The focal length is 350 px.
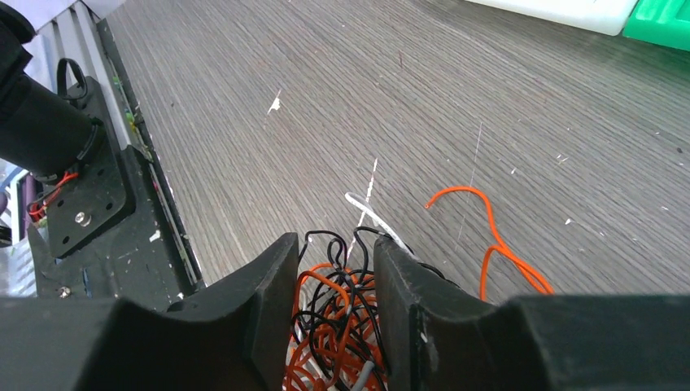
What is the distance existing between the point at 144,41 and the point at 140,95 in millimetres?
87

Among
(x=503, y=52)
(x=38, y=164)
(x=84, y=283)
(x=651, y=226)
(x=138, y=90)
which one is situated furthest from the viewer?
(x=138, y=90)

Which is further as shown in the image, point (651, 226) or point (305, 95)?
point (305, 95)

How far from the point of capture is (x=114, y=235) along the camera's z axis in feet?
0.827

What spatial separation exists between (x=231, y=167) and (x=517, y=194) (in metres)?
0.180

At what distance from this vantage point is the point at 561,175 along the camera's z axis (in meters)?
0.170

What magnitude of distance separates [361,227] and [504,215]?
0.236ft

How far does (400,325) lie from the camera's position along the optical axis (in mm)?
82

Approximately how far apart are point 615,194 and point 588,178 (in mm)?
13

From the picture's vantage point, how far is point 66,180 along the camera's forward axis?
277 mm

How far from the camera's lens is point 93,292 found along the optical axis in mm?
235

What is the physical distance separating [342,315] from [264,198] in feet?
0.314

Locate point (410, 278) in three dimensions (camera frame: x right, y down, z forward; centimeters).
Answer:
(1.9, 2.1, 9.4)

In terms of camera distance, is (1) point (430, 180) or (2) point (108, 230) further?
(2) point (108, 230)

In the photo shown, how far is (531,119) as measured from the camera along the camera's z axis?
18.8 centimetres

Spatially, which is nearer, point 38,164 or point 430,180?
point 430,180

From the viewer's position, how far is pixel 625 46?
0.188m

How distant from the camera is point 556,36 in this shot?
0.205 metres

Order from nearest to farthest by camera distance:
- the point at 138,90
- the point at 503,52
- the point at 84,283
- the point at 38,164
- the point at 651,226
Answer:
the point at 651,226, the point at 503,52, the point at 84,283, the point at 38,164, the point at 138,90

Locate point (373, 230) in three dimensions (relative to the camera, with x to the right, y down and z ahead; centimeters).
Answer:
(1.8, 1.6, 19.0)

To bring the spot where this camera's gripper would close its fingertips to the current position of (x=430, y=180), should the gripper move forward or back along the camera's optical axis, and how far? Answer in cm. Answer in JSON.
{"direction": "forward", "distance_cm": 4.2}

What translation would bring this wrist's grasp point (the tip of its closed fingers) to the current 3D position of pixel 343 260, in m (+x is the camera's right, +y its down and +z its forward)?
(0.005, 0.014, 0.039)

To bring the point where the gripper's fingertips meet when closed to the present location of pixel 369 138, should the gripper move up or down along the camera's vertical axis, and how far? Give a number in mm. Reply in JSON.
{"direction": "up", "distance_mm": 56}

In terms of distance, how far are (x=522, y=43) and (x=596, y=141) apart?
0.078m

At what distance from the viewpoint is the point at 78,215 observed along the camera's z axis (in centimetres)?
26.0

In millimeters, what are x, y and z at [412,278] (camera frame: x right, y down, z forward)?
(19, 21, 94)

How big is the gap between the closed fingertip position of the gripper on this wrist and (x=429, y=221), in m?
0.059
